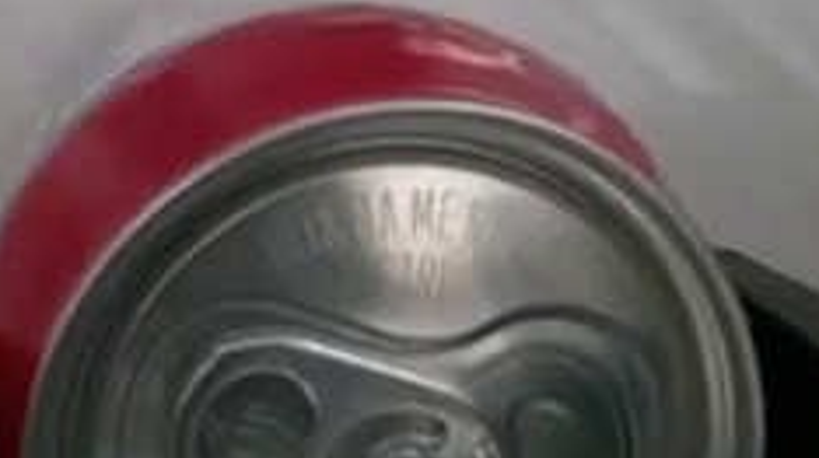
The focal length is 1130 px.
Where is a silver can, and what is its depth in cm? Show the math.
Location: (393, 445)
Opposite edges: (29, 423), (761, 423)
Size in the image = 761 - 29 = 732 px
True size ~ 5.6 cm
Depth = focal length * true size / size in the image = 1130 * 5.6 / 732 = 8.6 cm
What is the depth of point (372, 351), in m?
0.084
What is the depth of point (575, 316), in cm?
8.6
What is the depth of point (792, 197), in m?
0.225
